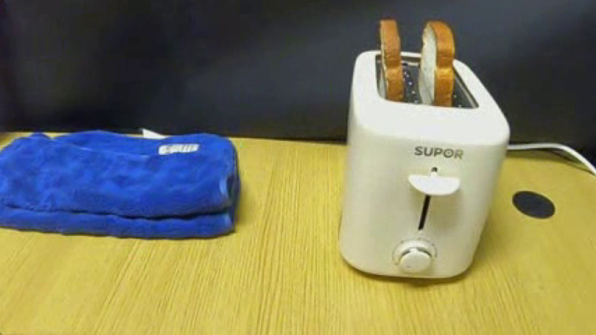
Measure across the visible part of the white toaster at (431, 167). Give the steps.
Physical size ≈ 12.1 cm
Endpoints: (345, 159), (498, 174)
Size in the image = √((498 − 345)² + (174 − 159)²) = 154 px
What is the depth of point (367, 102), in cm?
35.1
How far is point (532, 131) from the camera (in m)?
0.549
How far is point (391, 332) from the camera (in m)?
0.337
